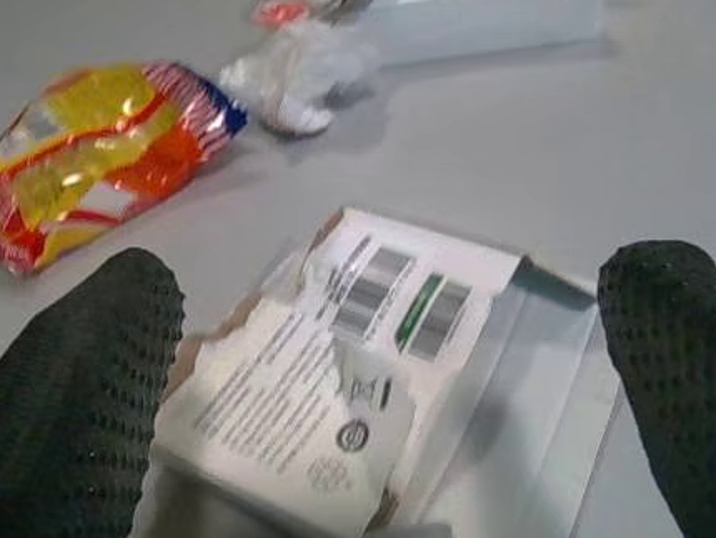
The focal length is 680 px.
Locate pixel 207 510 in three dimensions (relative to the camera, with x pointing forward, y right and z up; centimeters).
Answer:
(17.5, -3.9, -6.2)

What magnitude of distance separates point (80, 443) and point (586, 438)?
0.440 feet

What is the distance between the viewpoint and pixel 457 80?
12.43 inches

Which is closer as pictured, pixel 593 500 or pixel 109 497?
pixel 109 497

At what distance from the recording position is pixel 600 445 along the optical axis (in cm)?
16.9

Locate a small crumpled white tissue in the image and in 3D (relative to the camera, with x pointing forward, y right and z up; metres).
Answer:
(293, 85), at (0.293, -0.029, 0.081)

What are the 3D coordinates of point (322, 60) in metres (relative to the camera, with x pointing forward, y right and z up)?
(0.294, -0.016, 0.093)

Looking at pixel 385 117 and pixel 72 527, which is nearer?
pixel 72 527

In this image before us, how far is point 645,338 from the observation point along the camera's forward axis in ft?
0.291

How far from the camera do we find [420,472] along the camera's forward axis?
17.2 cm

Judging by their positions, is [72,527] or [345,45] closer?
[72,527]

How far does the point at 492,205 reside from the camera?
243 mm

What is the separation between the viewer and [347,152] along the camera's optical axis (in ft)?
0.943

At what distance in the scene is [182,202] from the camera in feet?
0.927

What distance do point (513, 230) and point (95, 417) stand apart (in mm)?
184

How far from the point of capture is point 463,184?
10.03 inches

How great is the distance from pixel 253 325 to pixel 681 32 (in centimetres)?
25.3
